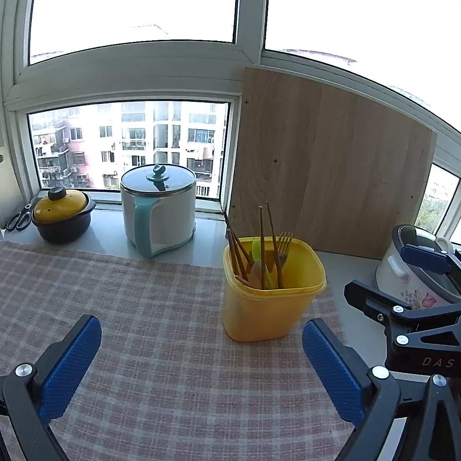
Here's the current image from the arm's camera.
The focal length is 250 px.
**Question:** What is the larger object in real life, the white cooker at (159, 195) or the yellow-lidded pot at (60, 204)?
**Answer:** the white cooker

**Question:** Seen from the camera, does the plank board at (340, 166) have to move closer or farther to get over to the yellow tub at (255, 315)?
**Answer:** closer

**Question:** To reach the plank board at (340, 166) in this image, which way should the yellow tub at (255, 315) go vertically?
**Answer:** up

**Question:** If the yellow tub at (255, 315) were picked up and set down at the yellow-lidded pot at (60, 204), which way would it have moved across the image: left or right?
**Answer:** left

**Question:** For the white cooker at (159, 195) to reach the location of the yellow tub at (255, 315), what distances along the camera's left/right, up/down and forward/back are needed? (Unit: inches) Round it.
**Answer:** right 6 in; down 8 in; back 5 in

